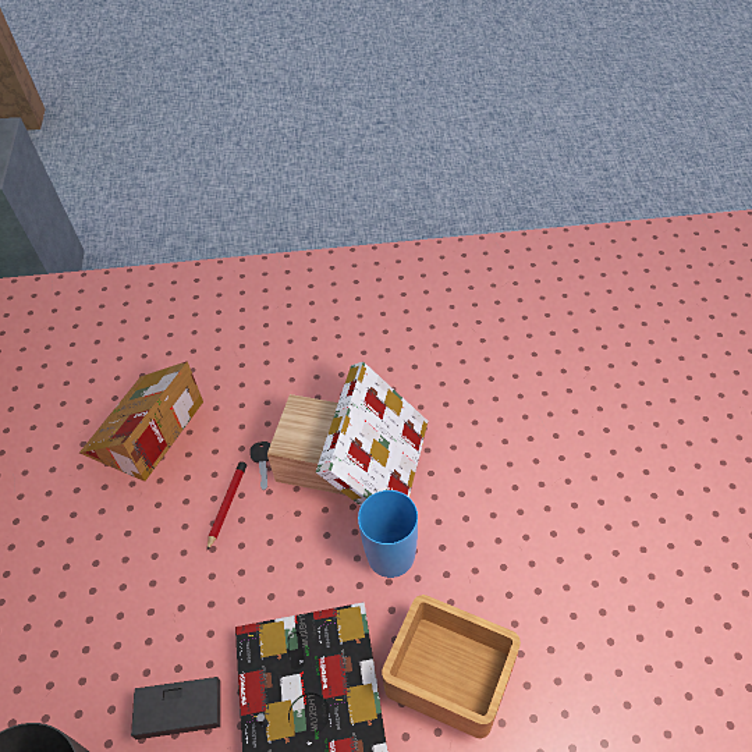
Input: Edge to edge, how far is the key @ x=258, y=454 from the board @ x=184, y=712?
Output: 0.191 m.
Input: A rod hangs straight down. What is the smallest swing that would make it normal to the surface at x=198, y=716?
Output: 0°.
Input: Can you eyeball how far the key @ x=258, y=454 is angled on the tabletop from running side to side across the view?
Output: 82°.
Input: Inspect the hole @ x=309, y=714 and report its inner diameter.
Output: 0.035 m.
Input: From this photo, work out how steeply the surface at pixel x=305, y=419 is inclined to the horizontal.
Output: 0°.
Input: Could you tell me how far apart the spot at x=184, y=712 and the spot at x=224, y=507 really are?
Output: 0.198 m.
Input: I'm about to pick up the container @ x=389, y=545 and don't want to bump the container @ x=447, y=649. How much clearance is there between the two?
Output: 0.040 m.
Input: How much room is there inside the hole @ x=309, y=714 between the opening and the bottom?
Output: 0.006 m.
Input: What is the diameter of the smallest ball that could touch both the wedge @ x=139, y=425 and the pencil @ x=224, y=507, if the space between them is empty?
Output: 0.079 m.
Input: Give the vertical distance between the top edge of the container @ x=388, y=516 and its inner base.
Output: 0.080 m.
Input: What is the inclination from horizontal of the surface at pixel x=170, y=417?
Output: 90°.
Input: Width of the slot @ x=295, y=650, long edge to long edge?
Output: 0.013 m.
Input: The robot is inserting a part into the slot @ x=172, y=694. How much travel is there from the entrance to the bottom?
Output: 0.004 m.
